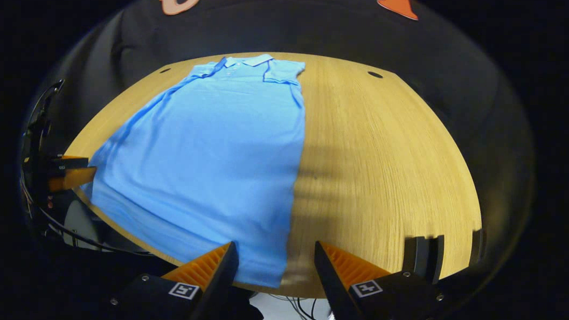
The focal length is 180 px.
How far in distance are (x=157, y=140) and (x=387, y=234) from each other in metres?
0.324

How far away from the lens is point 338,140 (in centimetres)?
21.7

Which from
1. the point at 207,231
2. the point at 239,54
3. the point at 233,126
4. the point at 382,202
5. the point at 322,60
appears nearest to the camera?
the point at 207,231

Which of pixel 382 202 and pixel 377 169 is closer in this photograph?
pixel 382 202

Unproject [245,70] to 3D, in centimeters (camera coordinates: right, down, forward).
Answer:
(-9.2, -26.0, 37.8)

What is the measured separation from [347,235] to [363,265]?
49mm

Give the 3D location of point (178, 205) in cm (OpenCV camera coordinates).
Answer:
(-10.5, 5.0, 14.3)

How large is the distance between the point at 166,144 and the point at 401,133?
365 millimetres

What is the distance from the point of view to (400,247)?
0.123 m

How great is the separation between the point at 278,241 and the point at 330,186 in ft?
0.267

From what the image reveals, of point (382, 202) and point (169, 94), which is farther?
point (169, 94)

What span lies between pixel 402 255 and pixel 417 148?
19.0 cm

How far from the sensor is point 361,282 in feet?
0.222

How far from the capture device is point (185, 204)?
0.474 feet

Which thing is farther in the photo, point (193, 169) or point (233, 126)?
point (233, 126)

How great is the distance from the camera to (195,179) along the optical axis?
6.53 inches

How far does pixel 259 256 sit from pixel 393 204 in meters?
0.150

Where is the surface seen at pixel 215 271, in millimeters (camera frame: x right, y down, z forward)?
(-42, 79, 81)

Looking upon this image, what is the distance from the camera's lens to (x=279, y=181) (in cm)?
17.1

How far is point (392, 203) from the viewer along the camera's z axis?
0.158m

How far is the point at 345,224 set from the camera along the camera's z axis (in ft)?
0.471

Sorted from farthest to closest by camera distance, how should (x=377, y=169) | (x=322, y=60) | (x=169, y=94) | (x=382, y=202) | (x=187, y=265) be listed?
(x=322, y=60)
(x=169, y=94)
(x=377, y=169)
(x=382, y=202)
(x=187, y=265)

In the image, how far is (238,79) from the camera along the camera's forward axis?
0.340 m
